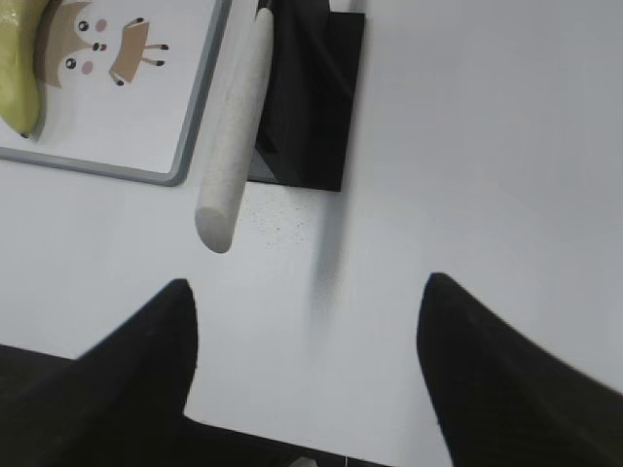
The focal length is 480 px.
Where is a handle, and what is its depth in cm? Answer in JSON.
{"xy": [226, 175], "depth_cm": 23.2}
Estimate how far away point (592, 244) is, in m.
0.345
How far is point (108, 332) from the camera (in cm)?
37.7
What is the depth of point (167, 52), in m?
0.420
